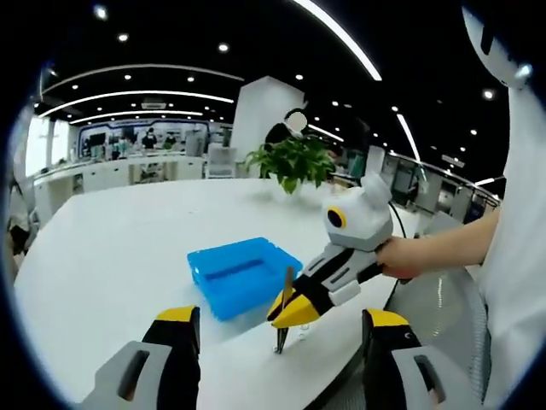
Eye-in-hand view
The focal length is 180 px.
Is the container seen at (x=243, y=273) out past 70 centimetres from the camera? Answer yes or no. No
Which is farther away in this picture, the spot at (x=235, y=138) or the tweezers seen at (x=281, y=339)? The spot at (x=235, y=138)
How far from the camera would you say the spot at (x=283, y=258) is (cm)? Roughly 33.5 centimetres
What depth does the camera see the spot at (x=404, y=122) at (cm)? Roughly 285.5 centimetres
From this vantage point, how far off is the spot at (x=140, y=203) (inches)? Roughly 21.5 inches
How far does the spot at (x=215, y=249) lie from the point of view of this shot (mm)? Roughly 303 millimetres
